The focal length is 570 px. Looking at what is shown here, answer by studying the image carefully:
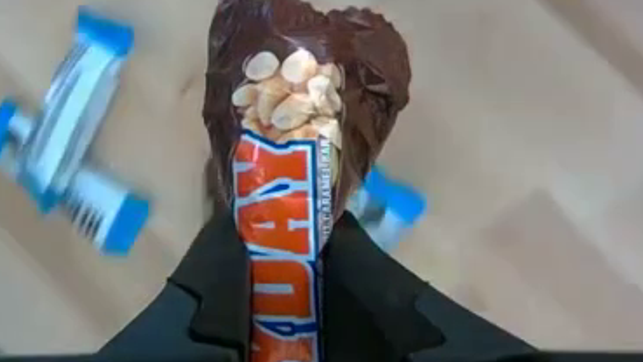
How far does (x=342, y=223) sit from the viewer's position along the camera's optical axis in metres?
0.101

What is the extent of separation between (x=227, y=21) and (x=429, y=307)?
0.060 metres

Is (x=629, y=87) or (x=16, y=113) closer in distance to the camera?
(x=629, y=87)

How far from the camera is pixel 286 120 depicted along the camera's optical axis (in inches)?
3.70

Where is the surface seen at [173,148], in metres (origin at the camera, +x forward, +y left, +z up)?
(0.246, 0.066, 0.014)

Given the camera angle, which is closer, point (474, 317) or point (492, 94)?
point (474, 317)

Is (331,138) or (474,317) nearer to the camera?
(474,317)

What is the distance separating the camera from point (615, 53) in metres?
0.199

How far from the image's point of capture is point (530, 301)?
227 mm

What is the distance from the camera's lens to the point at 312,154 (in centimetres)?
9.4

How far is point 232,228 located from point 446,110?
13.9cm

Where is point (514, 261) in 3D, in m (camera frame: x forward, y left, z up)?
(0.225, -0.071, -0.030)

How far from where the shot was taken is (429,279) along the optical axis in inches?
9.22

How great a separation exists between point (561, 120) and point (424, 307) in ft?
0.517

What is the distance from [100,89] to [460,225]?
155 millimetres

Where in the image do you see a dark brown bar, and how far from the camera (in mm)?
[290, 169], 93 mm

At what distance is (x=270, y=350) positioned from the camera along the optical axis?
0.091 metres

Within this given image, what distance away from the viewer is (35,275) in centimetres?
28.4
